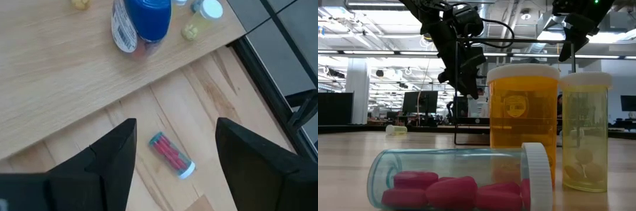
Query: up or down in the cam view to aim at the red vial at <172, 153>
Result: down
Query: Along the gripper's pointing direction, would the red vial at <172, 153> lie beyond a 30 centimetres advance? True or false?
Result: false
